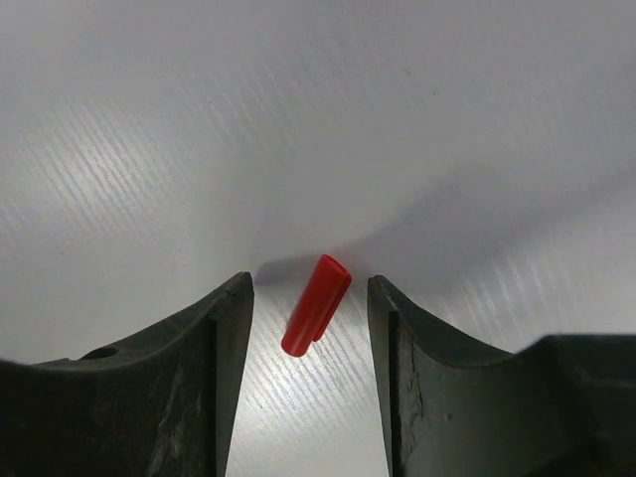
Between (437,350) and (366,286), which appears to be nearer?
(437,350)

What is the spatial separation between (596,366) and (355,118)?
116 mm

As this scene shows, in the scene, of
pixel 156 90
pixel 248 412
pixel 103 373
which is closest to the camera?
pixel 103 373

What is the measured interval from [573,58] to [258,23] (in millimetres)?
104

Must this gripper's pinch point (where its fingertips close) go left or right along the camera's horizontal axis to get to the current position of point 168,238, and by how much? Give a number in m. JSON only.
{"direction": "left", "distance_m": 0.059}

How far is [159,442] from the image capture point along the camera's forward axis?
0.224ft

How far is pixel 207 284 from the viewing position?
15.7 cm

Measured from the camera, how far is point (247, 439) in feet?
0.57

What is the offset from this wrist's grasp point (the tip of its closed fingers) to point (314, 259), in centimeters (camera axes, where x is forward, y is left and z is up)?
(0.1, 0.1, 0.8)

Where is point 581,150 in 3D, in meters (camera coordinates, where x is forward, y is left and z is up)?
(0.132, -0.088, 0.029)

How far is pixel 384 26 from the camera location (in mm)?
128

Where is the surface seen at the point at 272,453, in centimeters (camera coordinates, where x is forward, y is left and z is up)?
(17.5, 2.4, -9.8)

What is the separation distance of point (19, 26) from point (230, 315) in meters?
0.13

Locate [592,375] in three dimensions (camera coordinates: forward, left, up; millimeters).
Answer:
(32, -22, -12)

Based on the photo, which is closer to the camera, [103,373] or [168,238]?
[103,373]

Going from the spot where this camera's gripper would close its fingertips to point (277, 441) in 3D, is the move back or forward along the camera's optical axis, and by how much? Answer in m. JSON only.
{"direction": "forward", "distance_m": 0.024}

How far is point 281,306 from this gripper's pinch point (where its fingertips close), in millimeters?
20

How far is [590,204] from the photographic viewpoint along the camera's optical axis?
0.14m

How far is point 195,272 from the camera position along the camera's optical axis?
0.16 meters

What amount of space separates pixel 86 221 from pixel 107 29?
7.2 centimetres

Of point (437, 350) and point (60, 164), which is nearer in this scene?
point (437, 350)

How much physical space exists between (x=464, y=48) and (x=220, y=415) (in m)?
0.13

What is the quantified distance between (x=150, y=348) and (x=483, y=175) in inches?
4.60

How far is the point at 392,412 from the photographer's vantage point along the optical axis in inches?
3.65

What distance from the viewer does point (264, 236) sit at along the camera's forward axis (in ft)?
0.49

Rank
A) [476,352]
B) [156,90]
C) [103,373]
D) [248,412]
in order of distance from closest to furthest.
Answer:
[103,373] → [476,352] → [156,90] → [248,412]

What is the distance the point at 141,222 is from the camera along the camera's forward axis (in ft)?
0.50
